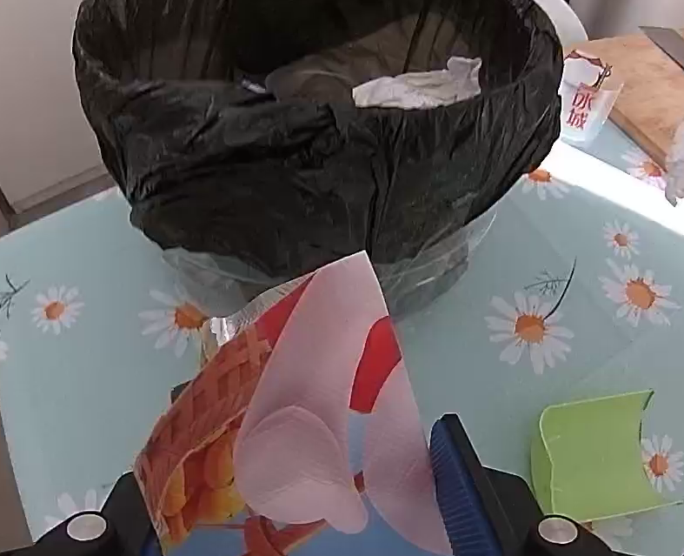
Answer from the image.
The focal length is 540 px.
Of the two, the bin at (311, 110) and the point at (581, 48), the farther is the point at (581, 48).
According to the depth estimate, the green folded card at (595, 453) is 10.7 inches from the camera.
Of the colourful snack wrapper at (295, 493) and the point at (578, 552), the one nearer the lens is the point at (578, 552).
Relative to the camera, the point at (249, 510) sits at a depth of 3.7 inches.
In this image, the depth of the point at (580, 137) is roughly 17.7 inches.
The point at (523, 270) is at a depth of 14.7 inches.
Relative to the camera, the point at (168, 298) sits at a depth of 13.8 inches.
